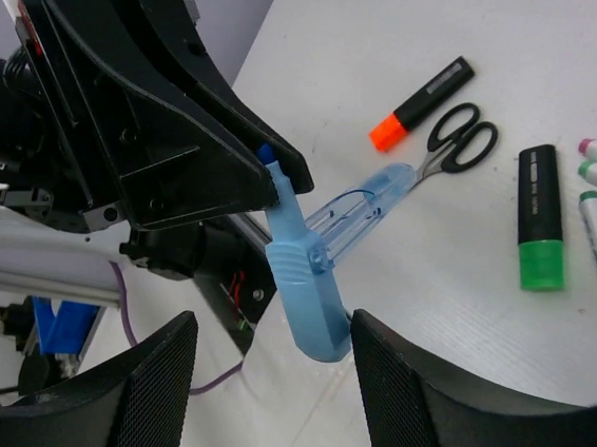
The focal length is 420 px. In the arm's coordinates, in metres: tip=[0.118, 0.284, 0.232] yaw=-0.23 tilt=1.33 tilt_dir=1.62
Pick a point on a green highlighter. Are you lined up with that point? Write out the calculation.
Green highlighter: at (540, 226)
Going straight down, the gripper lands at: (514, 353)
Error right in the picture ≈ 0.035 m
Error up in the picture ≈ 0.081 m
Picture right, in the arm's axes = (cos(yaw), sin(yaw)) = (cos(-0.23), sin(-0.23)) = (0.974, -0.228)
Picture up, in the arm's axes = (-sin(yaw), cos(yaw)) = (0.228, 0.974)
Move = error right × picture right + error up × picture up = 0.035 × (0.974, -0.228) + 0.081 × (0.228, 0.974) = (0.053, 0.071) m
Goal = tip + move = (0.118, 0.284) + (0.053, 0.071) = (0.171, 0.355) m
Distance to move = √(0.053² + 0.071²) = 0.089 m
Lined up (within 0.02 m)? 0.089 ≥ 0.02, so no
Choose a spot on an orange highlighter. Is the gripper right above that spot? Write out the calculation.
Orange highlighter: at (411, 113)
Going straight down, the gripper lands at: (514, 353)
Error right in the picture ≈ -0.045 m
Error up in the picture ≈ 0.219 m
Picture right, in the arm's axes = (cos(yaw), sin(yaw)) = (cos(-0.23), sin(-0.23)) = (0.974, -0.228)
Picture up, in the arm's axes = (-sin(yaw), cos(yaw)) = (0.228, 0.974)
Move = error right × picture right + error up × picture up = -0.045 × (0.974, -0.228) + 0.219 × (0.228, 0.974) = (0.006, 0.224) m
Goal = tip + move = (0.118, 0.284) + (0.006, 0.224) = (0.124, 0.508) m
Distance to move = √(0.006² + 0.224²) = 0.224 m
Lined up (within 0.02 m)? 0.224 ≥ 0.02, so no
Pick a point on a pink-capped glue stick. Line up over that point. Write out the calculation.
Pink-capped glue stick: at (592, 148)
Going straight down, the gripper lands at: (514, 353)
Error right in the picture ≈ 0.073 m
Error up in the picture ≈ 0.127 m
Picture right, in the arm's axes = (cos(yaw), sin(yaw)) = (cos(-0.23), sin(-0.23)) = (0.974, -0.228)
Picture up, in the arm's axes = (-sin(yaw), cos(yaw)) = (0.228, 0.974)
Move = error right × picture right + error up × picture up = 0.073 × (0.974, -0.228) + 0.127 × (0.228, 0.974) = (0.100, 0.107) m
Goal = tip + move = (0.118, 0.284) + (0.100, 0.107) = (0.218, 0.391) m
Distance to move = √(0.100² + 0.107²) = 0.146 m
Lined up before moving (within 0.02 m)? 0.146 ≥ 0.02, so no
